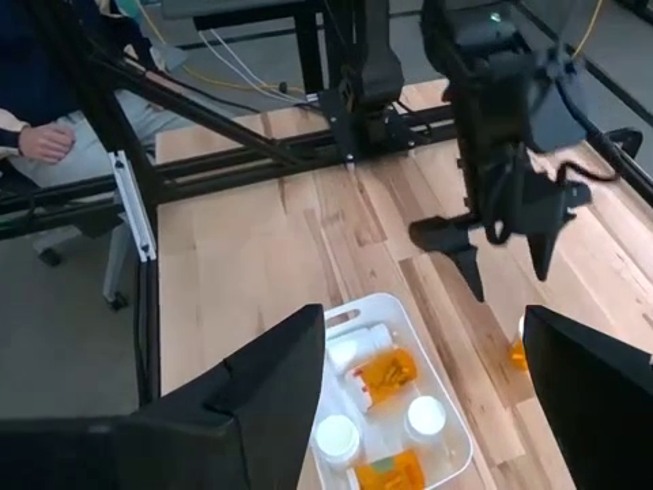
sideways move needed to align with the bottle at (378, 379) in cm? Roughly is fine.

2 cm left

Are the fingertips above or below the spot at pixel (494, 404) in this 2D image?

above

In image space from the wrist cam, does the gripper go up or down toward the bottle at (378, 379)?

down

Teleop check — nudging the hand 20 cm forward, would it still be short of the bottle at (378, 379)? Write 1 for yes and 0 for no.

1

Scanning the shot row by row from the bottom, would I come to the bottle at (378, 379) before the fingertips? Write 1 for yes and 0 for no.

1

